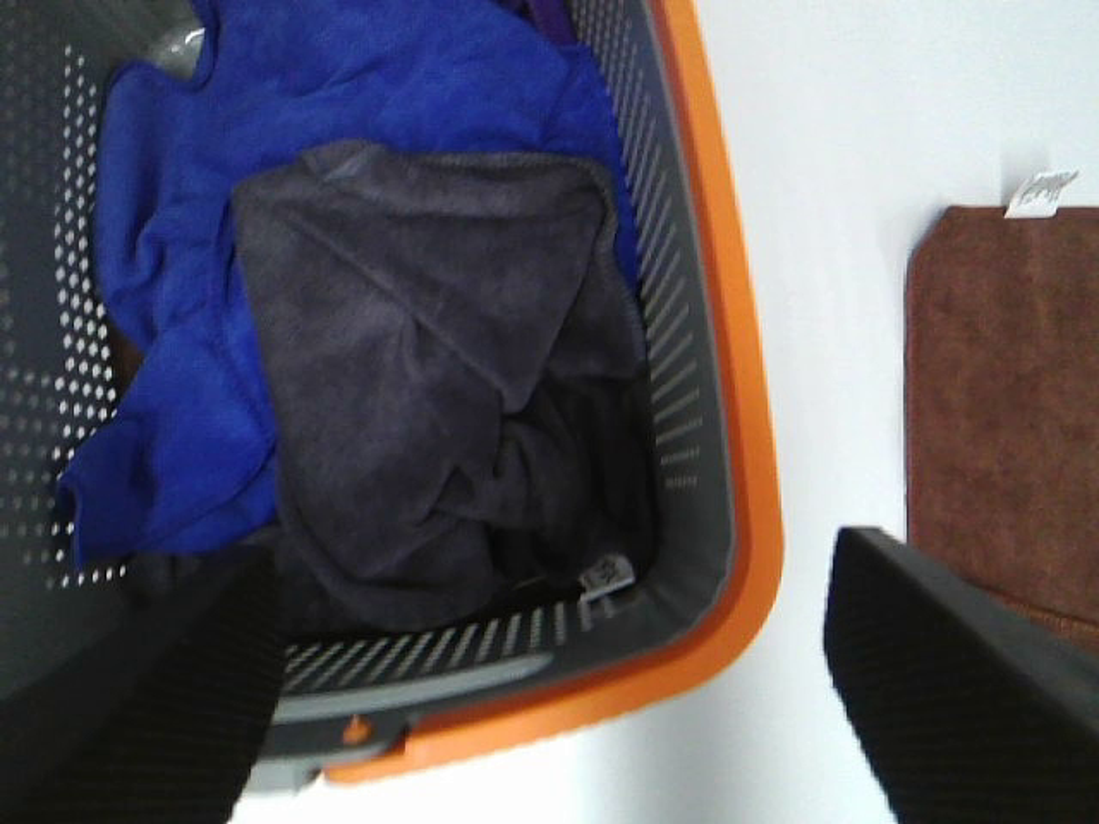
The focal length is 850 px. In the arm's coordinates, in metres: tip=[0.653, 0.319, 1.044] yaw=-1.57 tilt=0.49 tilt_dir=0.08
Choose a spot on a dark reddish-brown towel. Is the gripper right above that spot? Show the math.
Dark reddish-brown towel: at (1001, 304)
Spot straight below the gripper: (557, 516)
Offset right in the image ≈ 0.229 m
Offset up in the image ≈ 0.110 m
Image right, in the arm's axes = (cos(yaw), sin(yaw)) = (cos(-1.57), sin(-1.57)) = (0.001, -1.000)
Image up, in the arm's axes = (-sin(yaw), cos(yaw)) = (1.000, 0.001)
Move = offset right · image right + offset up · image up = 0.229 · (0.001, -1.000) + 0.110 · (1.000, 0.001) = (0.110, -0.229) m
Goal = tip + move = (0.653, 0.319) + (0.110, -0.229) = (0.763, 0.090) m
Length of the move = √(0.110² + (-0.229)²) = 0.254 m
Lined up (within 0.02 m)? 0.254 ≥ 0.02, so no
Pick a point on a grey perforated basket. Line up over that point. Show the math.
Grey perforated basket: at (680, 622)
Spot straight below the gripper: (557, 516)
Offset right in the image ≈ 0.040 m
Offset up in the image ≈ -0.027 m
Image right, in the arm's axes = (cos(yaw), sin(yaw)) = (cos(-1.57), sin(-1.57)) = (0.001, -1.000)
Image up, in the arm's axes = (-sin(yaw), cos(yaw)) = (1.000, 0.001)
Move = offset right · image right + offset up · image up = 0.040 · (0.001, -1.000) + (-0.027) · (1.000, 0.001) = (-0.027, -0.040) m
Goal = tip + move = (0.653, 0.319) + (-0.027, -0.040) = (0.626, 0.279) m
Length of the move = √((-0.027)² + (-0.040)²) = 0.048 m
Lined up before the move (within 0.02 m)? 0.048 ≥ 0.02, so no
